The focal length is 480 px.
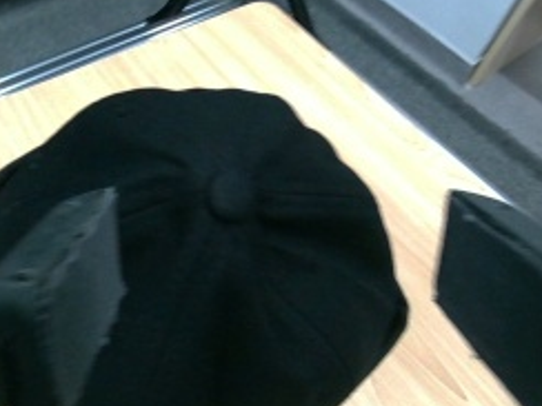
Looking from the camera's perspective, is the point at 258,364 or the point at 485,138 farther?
the point at 485,138

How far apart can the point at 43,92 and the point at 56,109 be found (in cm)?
3.2

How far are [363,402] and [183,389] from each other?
0.27m

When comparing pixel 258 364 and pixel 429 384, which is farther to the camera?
pixel 429 384

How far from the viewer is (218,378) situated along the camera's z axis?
157 mm

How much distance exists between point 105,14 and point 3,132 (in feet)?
3.95

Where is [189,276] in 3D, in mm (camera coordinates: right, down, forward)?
(-25, 22, 146)

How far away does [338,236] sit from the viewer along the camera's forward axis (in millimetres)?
191

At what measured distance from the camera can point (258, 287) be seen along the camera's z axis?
16.4 centimetres

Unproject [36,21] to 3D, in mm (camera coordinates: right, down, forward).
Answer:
(-733, -570, 1440)

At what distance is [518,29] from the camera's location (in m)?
1.40

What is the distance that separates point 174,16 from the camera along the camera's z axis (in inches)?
59.16

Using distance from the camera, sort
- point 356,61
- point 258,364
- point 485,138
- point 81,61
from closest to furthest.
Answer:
point 258,364
point 81,61
point 485,138
point 356,61

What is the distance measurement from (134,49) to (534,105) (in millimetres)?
1389

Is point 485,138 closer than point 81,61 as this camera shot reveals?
No

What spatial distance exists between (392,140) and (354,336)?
380mm

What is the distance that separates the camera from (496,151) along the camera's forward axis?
1.44 metres

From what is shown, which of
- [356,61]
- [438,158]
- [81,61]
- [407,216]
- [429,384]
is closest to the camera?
[429,384]

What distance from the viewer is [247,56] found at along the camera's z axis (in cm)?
57.8

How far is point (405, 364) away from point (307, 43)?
1.303 ft

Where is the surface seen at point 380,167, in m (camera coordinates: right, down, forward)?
(0.114, -0.038, 0.516)

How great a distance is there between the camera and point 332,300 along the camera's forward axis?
18.7 cm

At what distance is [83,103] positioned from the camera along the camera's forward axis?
0.50m
